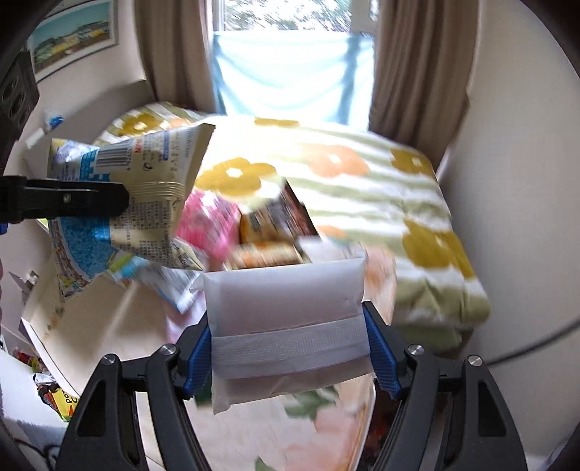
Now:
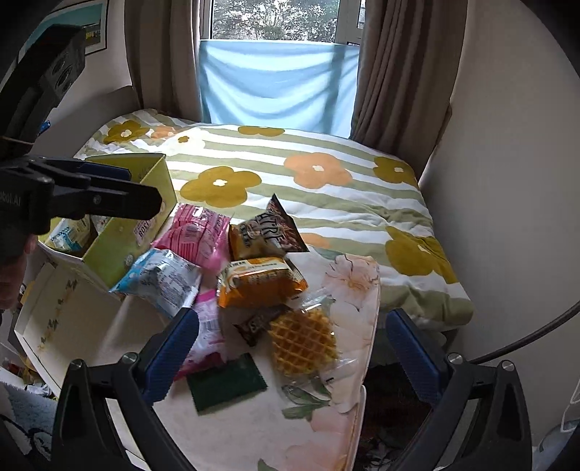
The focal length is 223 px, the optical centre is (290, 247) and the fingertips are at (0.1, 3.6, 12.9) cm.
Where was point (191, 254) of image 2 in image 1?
[200, 241]
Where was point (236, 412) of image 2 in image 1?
[235, 407]
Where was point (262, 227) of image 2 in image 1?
[273, 214]
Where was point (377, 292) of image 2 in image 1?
[392, 285]
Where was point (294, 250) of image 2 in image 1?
[305, 237]
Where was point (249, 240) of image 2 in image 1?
[259, 227]
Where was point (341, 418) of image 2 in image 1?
[347, 419]
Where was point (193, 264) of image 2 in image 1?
[200, 251]
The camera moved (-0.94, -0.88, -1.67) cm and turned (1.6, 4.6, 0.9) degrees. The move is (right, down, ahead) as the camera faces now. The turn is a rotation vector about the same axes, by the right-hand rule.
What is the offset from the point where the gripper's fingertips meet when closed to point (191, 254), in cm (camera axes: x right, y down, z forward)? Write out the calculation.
Same point in image 1: (200, 241)
Lens distortion: too large to triangulate
Depth by eye ~ 32.7 cm
Right of the camera ~ -15.5 cm
Down from the camera ~ 1.0 cm
From the fingertips = (right, down, depth) - fingertips = (-15.5, 1.0, 32.7) - (0.1, 3.6, 12.9) = (-15.6, -2.6, 19.8) cm
Between the fingers? no
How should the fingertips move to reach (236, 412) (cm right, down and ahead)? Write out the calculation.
Same point in image 1: (235, 407)
Lens distortion: too large to triangulate
Depth by eye ~ 21.6 cm
Right of the camera ~ -6.7 cm
Down from the camera ~ 20.6 cm
From the fingertips = (right, down, depth) - fingertips = (-6.7, 20.6, 21.6) - (0.1, 3.6, 12.9) = (-6.8, 17.0, 8.7) cm
Between the fingers? no
